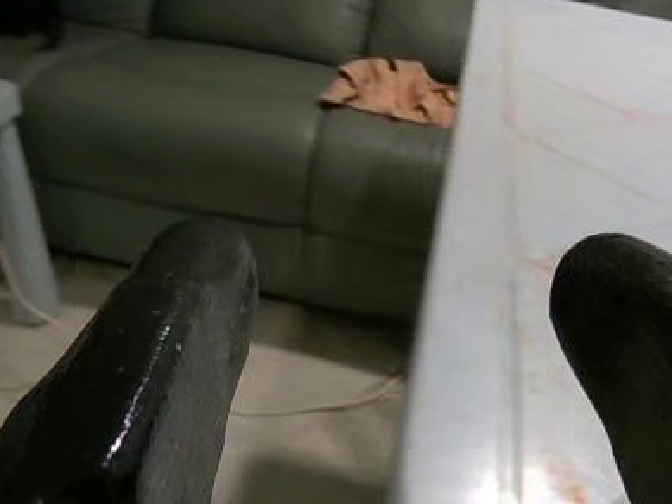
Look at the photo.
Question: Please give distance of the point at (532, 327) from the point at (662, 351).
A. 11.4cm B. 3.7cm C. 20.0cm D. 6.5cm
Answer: C.

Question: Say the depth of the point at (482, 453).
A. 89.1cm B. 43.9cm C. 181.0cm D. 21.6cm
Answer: D.

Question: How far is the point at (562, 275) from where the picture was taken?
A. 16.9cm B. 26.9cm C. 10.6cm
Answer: C.

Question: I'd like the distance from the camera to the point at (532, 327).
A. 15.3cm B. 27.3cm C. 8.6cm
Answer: B.

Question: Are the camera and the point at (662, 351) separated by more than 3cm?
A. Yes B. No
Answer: A.

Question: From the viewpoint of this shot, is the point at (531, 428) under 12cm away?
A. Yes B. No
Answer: B.

